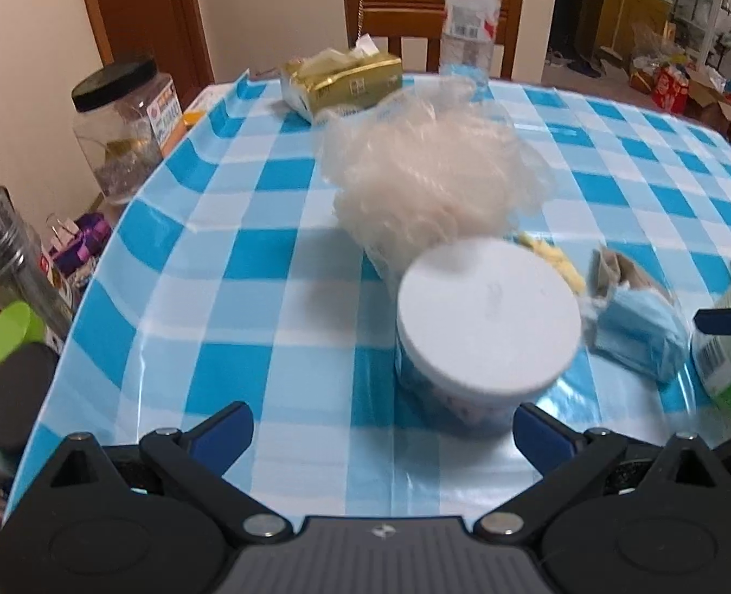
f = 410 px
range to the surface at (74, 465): 6.9 cm.
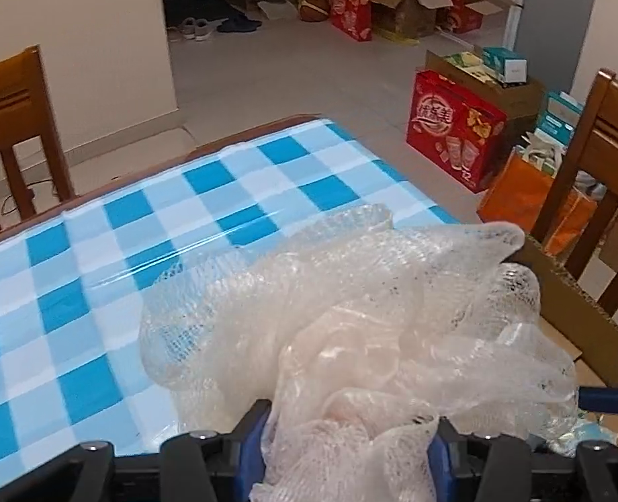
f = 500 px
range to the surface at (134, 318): 45.9 cm.
